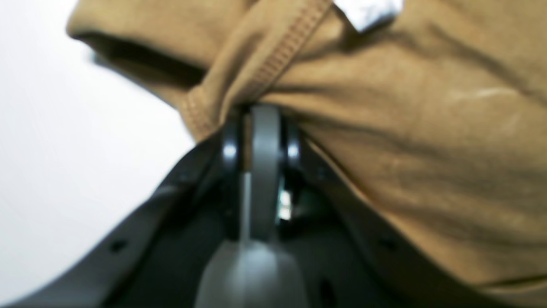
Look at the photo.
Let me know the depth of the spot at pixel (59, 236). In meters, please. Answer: 0.113 m, roughly.
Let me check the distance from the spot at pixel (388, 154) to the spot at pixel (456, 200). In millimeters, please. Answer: That's roughly 37 mm.
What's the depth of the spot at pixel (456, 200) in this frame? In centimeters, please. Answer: Somewhere near 13.8 cm.
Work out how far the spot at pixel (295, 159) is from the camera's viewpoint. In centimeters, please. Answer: Roughly 9.4 cm.
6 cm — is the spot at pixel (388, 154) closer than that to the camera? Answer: No.
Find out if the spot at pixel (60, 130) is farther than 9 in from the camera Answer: No.
